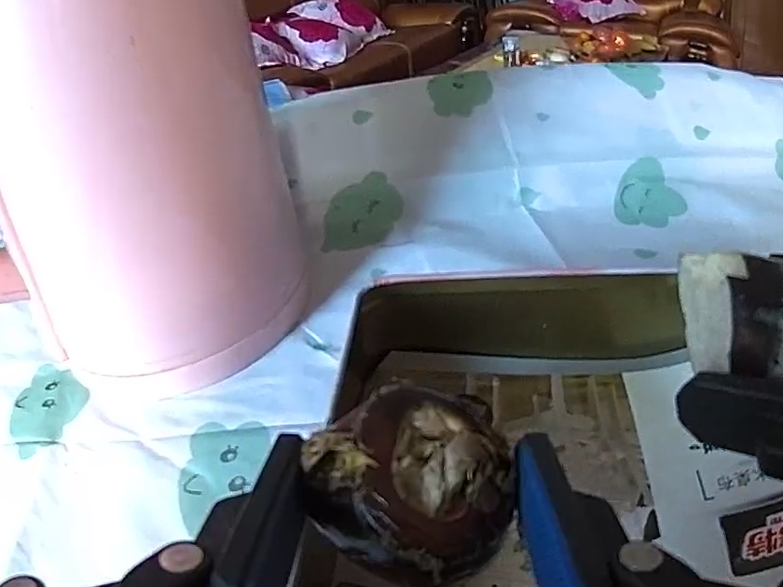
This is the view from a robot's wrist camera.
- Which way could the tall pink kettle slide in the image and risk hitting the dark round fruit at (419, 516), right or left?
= right
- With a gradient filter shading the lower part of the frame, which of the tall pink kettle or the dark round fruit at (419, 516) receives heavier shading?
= the dark round fruit
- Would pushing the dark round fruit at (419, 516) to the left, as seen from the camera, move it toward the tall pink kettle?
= yes
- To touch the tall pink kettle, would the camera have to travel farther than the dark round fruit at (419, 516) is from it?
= yes
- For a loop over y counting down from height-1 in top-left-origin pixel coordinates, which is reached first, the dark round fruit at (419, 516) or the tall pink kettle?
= the dark round fruit
